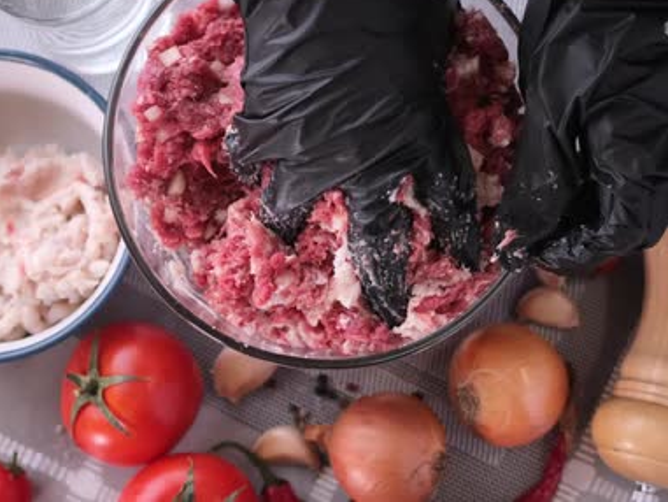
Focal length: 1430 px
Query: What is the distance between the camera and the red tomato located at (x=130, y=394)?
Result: Approx. 77.3 centimeters
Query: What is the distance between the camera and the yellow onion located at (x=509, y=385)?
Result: Approx. 77.5 centimeters
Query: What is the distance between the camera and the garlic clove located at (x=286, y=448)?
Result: Approx. 80.9 centimeters
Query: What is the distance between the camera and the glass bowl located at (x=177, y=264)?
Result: Approx. 71.8 centimeters
